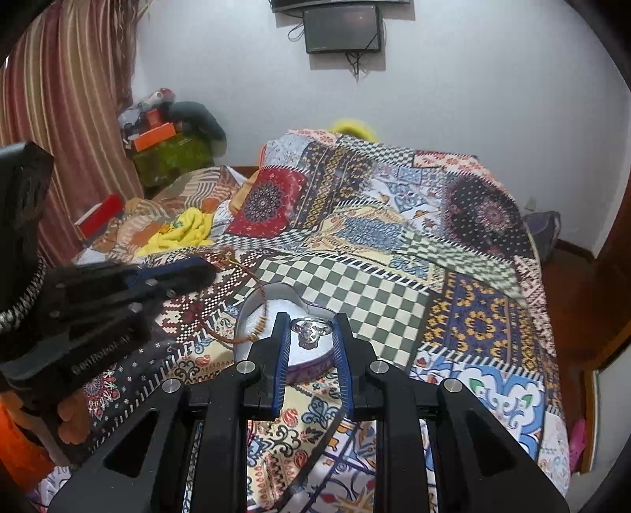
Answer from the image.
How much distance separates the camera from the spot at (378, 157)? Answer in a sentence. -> The spot at (378, 157) sits about 25.9 in away.
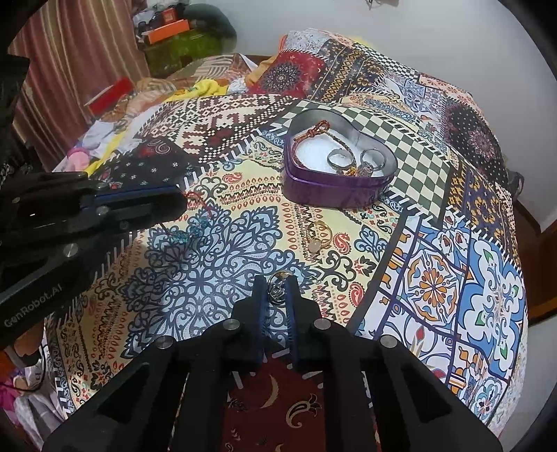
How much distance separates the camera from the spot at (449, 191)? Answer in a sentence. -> The spot at (449, 191) sits about 6.9 in away.
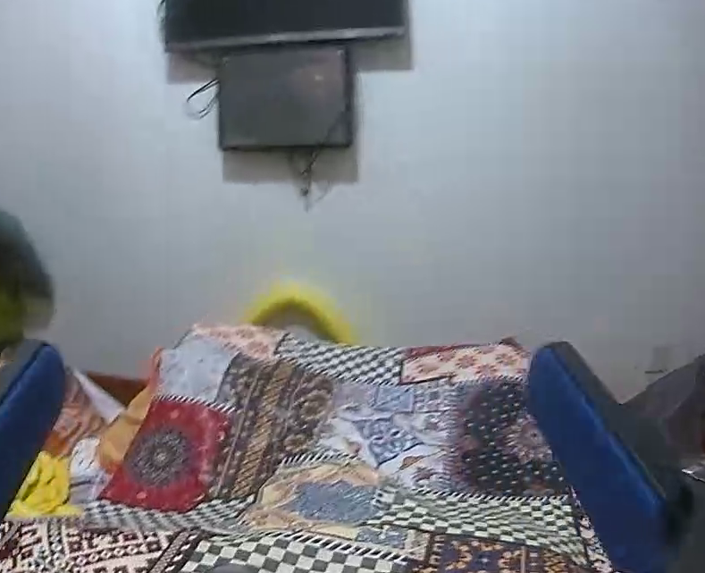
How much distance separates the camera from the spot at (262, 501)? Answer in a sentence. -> The spot at (262, 501) sits about 27.2 in away.
